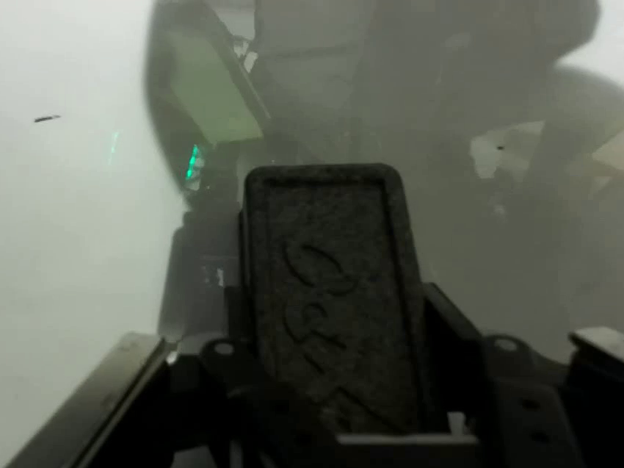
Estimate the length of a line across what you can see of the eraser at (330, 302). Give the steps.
Actual size ~ 5.1 cm
Endpoints: (246, 318), (423, 286)
Size in the image = sqrt((423 - 246)**2 + (318 - 286)**2) = 180 px
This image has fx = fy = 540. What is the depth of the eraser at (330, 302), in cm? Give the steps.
Depth = focal length * actual size / size in the image = 540 * 5.1 / 180 = 15.3 cm
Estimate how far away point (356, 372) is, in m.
0.14
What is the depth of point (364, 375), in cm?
14.2
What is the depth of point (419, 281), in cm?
15.7
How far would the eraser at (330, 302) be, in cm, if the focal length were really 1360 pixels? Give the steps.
Depth = focal length * actual size / size in the image = 1360 * 5.1 / 180 = 38.5 cm
